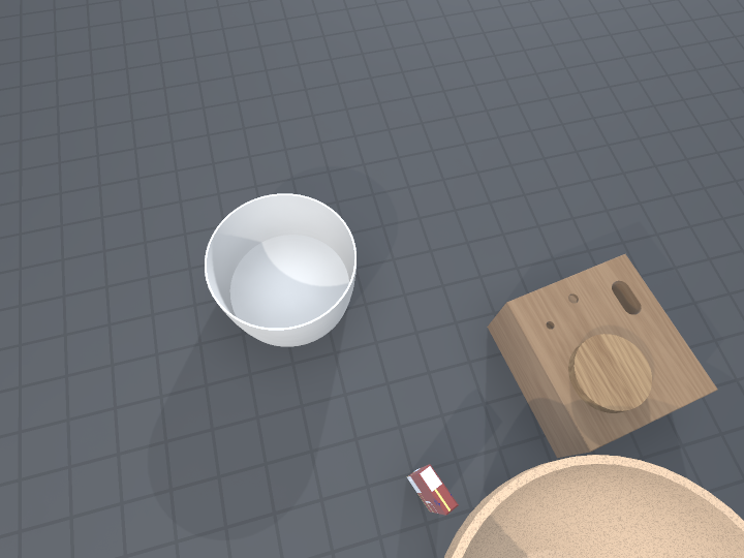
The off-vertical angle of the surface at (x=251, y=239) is 7 deg.
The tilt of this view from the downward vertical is 23 deg.
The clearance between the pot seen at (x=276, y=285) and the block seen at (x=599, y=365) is 0.109 metres.
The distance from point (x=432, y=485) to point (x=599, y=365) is 0.135 metres.
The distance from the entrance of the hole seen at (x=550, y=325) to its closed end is 0.006 metres.
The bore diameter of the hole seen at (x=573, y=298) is 0.007 metres.
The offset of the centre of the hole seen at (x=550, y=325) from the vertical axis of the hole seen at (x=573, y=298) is 0.028 metres.
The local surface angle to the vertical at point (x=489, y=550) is 43 deg.
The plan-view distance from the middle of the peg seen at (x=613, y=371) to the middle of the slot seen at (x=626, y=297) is 0.061 metres.
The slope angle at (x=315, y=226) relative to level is 84 deg.
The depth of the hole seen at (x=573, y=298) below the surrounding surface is 0.003 metres.
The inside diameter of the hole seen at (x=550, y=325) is 0.006 metres.
